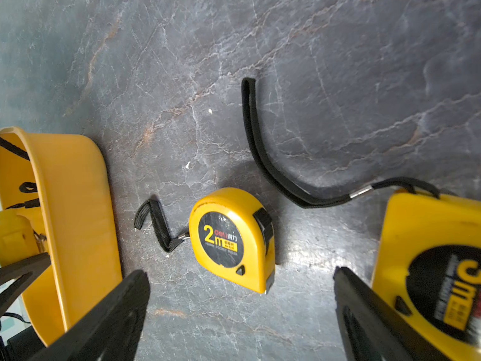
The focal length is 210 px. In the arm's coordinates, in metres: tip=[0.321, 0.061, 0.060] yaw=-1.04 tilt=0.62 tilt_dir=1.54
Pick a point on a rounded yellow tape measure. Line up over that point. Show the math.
Rounded yellow tape measure: pixel (231, 231)
Where the gripper would land: (271, 249)
Gap right in the picture ≈ -0.023 m
Gap up in the picture ≈ 0.009 m
Picture right, in the arm's axes = (cos(yaw), sin(yaw)) = (cos(-1.04), sin(-1.04)) = (0.506, -0.862)
Picture up, in the arm's axes = (-sin(yaw), cos(yaw)) = (0.862, 0.506)
Move = gap right × picture right + gap up × picture up = -0.023 × (0.506, -0.862) + 0.009 × (0.862, 0.506) = (-0.004, 0.024) m
New position = tip + move = (0.321, 0.061) + (-0.004, 0.024) = (0.317, 0.085) m
Distance to move = √((-0.004)² + 0.024²) = 0.024 m
Already lined up (within 0.02 m)? 0.024 ≥ 0.02, so no
